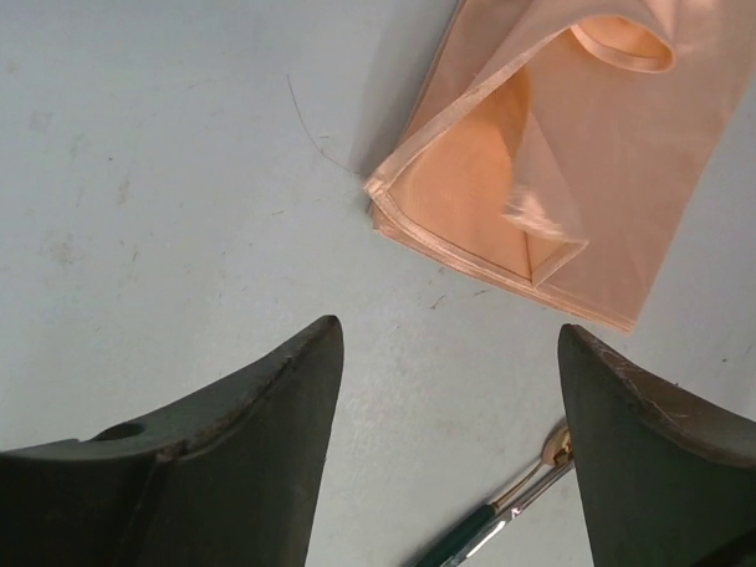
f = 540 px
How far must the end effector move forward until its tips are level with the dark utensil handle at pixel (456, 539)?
1.4 cm

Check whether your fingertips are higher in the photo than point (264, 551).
yes

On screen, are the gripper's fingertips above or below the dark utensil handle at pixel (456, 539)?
above

